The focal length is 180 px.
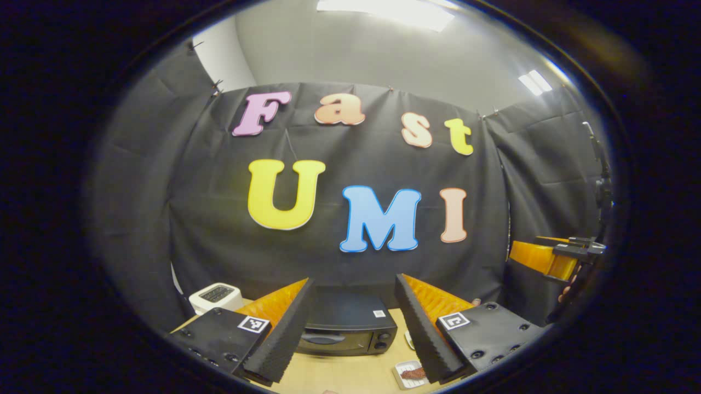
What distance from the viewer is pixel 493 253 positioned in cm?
72.3

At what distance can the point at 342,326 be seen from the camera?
34.2 centimetres

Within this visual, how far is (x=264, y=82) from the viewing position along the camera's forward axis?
5.292 feet

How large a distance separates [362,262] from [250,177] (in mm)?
647

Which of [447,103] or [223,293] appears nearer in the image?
[223,293]

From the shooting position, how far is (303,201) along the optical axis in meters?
0.700

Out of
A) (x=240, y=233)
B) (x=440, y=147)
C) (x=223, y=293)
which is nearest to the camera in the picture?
(x=223, y=293)

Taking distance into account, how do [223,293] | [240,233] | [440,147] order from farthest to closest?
[440,147] > [240,233] > [223,293]

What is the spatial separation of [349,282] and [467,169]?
912mm

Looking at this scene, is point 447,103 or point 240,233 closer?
point 240,233

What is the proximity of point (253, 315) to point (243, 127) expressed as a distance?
3.138 feet

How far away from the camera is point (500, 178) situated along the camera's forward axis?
0.786 m

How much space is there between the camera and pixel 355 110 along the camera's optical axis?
783 mm

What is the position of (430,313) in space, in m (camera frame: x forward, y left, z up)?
(0.078, -0.049, -0.080)

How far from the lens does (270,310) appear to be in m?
0.086

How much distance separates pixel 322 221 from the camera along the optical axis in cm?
69.9

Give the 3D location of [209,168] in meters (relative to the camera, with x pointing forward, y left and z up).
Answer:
(0.649, 0.707, 0.177)

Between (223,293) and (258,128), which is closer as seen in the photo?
(223,293)

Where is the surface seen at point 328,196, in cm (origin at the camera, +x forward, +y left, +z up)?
(71.8, 9.2, 1.5)

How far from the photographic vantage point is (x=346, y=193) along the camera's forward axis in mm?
722

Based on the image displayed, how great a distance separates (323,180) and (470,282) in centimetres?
99.1

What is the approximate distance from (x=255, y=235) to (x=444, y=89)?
7.921 feet

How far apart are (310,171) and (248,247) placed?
0.467 m
